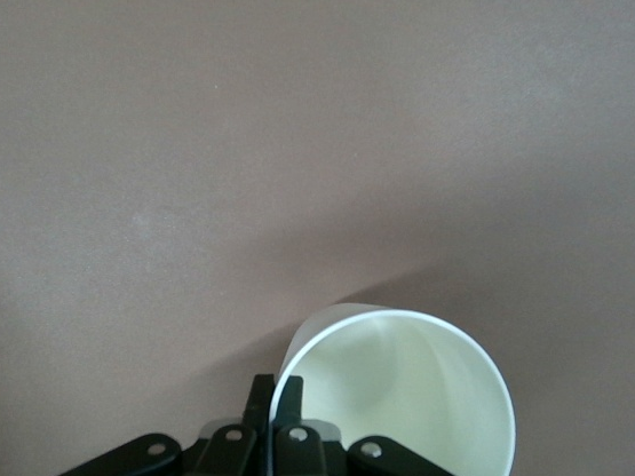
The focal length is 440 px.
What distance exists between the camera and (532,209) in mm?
248

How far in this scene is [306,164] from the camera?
239mm

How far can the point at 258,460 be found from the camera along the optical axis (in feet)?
0.39

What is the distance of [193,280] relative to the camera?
234 millimetres

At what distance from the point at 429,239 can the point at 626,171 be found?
0.12m

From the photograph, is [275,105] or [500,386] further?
[275,105]

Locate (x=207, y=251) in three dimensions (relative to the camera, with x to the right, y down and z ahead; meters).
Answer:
(-0.059, 0.007, 0.235)

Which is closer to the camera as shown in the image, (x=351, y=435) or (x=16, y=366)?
(x=351, y=435)

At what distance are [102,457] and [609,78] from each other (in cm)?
29.7

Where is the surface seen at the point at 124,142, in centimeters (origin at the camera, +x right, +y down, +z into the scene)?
(-10.2, -5.0, 23.2)

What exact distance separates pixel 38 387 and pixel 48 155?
12.3 centimetres

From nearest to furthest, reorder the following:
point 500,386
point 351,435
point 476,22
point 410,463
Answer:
1. point 410,463
2. point 500,386
3. point 351,435
4. point 476,22

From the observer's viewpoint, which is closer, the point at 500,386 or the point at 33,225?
the point at 500,386

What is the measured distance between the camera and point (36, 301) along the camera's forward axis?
228mm

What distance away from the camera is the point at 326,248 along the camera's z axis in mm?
240

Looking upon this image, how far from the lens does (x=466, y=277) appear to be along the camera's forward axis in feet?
0.80

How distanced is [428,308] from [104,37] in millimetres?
226

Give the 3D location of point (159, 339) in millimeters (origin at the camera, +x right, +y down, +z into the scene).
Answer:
(-84, 54, 232)

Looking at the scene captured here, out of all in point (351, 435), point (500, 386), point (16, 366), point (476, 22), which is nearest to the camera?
point (500, 386)

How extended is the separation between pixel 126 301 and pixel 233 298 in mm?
57

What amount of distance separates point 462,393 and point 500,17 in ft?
0.66

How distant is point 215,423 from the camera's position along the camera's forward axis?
0.411 feet

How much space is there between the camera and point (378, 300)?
0.24 metres
